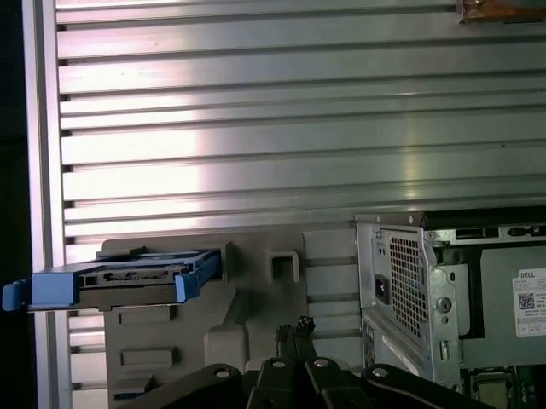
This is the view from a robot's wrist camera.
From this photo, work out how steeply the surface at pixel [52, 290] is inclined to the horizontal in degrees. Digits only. 3
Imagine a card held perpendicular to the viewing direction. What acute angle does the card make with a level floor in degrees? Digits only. 2
